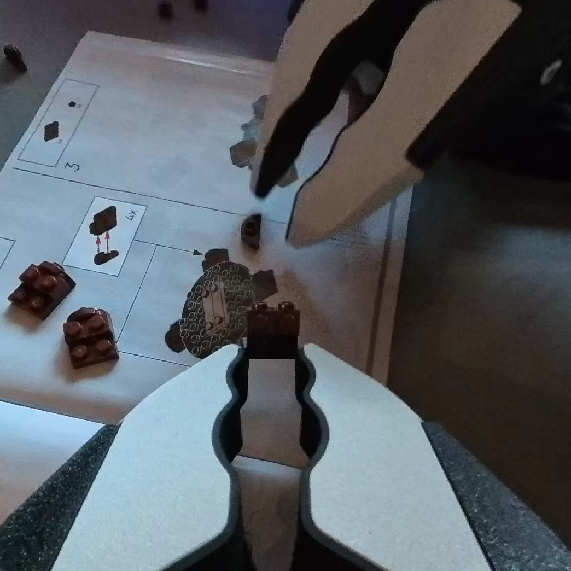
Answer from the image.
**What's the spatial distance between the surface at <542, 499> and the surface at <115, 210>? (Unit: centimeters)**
19.8 cm.

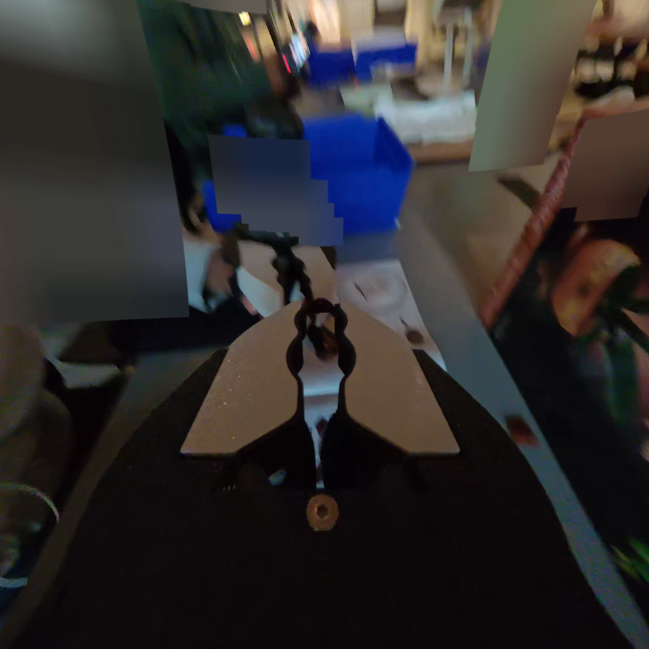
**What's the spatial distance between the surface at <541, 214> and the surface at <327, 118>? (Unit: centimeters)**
42.3 cm.

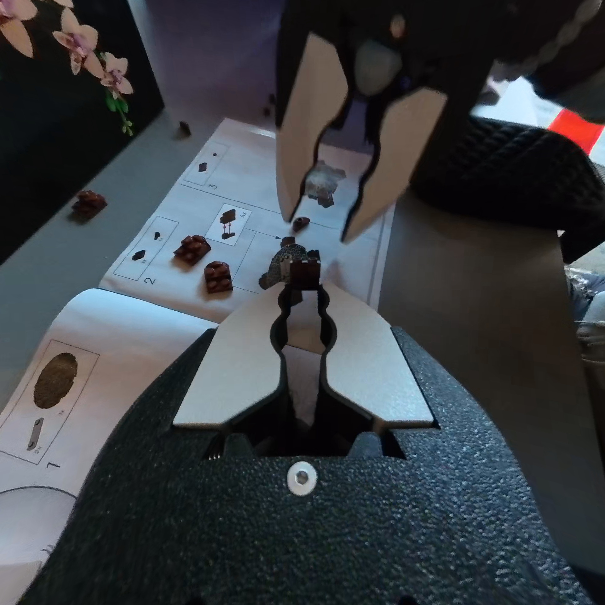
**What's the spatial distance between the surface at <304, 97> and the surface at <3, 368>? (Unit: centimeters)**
21.6 cm.

